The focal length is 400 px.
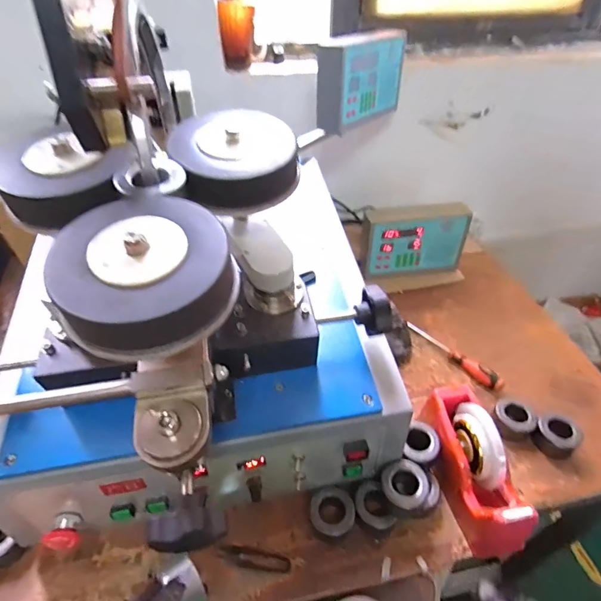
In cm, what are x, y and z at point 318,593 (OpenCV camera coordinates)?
(2.2, 36.1, 48.7)

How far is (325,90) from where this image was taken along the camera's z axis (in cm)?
73.6

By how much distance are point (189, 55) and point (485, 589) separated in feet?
3.268

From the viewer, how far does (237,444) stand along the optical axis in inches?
17.61

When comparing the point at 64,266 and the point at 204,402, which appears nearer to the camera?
the point at 64,266

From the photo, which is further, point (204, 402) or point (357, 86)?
point (357, 86)

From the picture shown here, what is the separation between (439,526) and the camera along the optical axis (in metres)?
0.537

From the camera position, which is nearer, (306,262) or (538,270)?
(306,262)

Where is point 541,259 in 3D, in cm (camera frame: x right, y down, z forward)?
(93.3, -16.0, 152.8)

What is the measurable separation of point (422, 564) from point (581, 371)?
45.5cm

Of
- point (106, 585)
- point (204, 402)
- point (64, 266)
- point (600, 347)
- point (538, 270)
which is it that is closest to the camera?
point (64, 266)

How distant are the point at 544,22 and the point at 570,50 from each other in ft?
0.356

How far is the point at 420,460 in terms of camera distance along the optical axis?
0.532m

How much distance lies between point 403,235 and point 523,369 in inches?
13.59

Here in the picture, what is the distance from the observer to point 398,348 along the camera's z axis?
2.385 feet

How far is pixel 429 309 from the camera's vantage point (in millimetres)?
845

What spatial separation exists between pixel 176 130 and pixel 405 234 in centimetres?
55.9

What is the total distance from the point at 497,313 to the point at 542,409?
25.3 centimetres

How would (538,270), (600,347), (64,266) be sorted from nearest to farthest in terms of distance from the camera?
(64,266) → (600,347) → (538,270)

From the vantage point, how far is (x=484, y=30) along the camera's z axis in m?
0.930

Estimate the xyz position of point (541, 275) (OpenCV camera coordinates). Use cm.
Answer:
(95.1, -9.8, 156.1)

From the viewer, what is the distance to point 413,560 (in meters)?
0.508

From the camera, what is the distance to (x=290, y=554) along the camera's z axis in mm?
512
